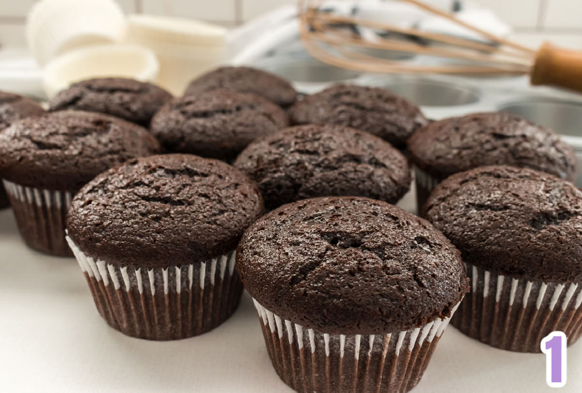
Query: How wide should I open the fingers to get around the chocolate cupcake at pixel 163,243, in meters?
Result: approx. 0.067 meters
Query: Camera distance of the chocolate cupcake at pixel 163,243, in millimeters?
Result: approx. 282 millimeters
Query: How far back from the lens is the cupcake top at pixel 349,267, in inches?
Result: approx. 10.2 inches
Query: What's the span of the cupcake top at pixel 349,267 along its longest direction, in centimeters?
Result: approx. 7.3 centimeters
